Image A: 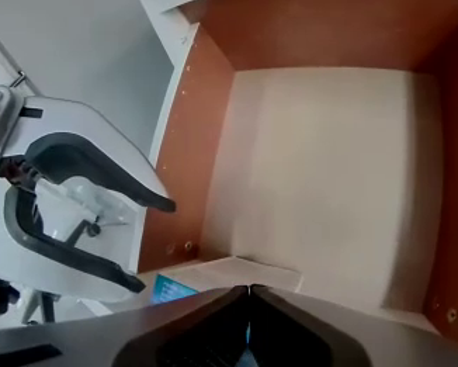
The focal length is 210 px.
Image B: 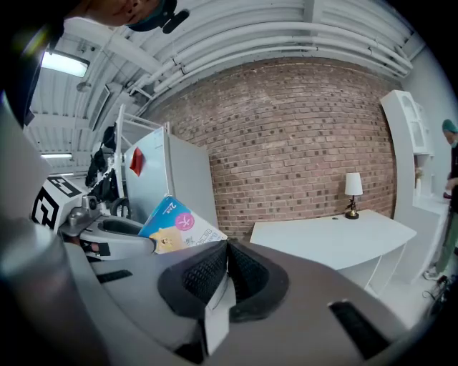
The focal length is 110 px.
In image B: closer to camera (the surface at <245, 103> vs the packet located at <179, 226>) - The packet located at <179, 226>
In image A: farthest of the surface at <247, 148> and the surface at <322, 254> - The surface at <247, 148>
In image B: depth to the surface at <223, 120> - 97.5 centimeters
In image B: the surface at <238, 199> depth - 101.5 centimeters
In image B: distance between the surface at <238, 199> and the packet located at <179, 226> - 88.7 centimeters
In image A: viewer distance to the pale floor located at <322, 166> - 21.7 centimeters
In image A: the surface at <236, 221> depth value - 25.7 centimeters
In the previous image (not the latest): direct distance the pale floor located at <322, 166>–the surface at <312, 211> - 5.1 centimeters
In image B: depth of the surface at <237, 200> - 101.9 centimeters
